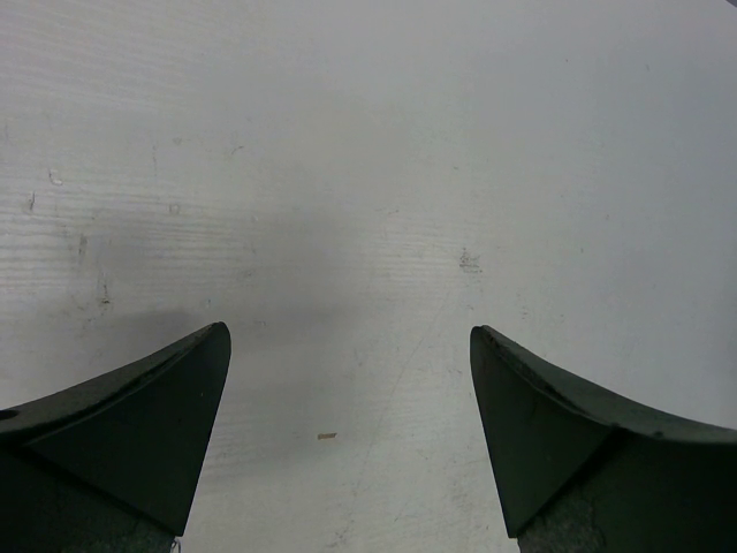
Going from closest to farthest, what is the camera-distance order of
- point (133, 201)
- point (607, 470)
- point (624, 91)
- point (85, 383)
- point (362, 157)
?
point (607, 470) → point (85, 383) → point (133, 201) → point (362, 157) → point (624, 91)

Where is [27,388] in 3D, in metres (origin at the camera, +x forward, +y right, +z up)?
(0.170, -0.129, -0.041)

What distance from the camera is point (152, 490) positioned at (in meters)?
0.10

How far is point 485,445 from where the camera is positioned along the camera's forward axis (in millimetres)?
282

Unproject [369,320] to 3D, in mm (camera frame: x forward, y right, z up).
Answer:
(240, 2, -21)

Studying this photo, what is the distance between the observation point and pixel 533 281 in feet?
0.98

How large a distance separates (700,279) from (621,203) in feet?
0.44

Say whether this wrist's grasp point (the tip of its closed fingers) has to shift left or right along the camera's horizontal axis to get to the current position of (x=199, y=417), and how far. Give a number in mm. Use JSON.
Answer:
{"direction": "left", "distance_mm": 40}

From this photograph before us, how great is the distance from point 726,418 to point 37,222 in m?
0.56

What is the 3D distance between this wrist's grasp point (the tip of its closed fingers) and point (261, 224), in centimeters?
8.7

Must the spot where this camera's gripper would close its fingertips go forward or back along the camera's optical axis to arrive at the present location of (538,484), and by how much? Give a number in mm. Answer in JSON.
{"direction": "back", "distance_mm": 58}

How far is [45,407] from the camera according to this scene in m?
0.08

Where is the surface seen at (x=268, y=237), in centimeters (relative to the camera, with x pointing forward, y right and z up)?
(21.3, -4.6, 2.1)

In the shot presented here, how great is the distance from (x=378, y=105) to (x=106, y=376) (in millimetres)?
191

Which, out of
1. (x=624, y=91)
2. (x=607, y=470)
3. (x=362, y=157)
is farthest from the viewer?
(x=624, y=91)

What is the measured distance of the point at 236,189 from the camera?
205 millimetres

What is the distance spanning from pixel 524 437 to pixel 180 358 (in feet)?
0.27

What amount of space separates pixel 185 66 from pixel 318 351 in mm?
142

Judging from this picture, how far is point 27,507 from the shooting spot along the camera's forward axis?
0.06 metres

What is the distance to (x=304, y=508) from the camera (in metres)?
0.23

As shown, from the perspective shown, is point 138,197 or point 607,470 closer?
point 607,470

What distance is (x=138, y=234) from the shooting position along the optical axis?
186mm

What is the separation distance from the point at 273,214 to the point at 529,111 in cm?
18.5

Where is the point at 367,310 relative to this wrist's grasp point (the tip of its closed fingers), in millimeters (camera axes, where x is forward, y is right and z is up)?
(90, 6, 2)

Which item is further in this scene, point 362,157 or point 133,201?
point 362,157

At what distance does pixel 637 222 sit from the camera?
0.35 metres

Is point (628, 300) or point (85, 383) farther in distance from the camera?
point (628, 300)
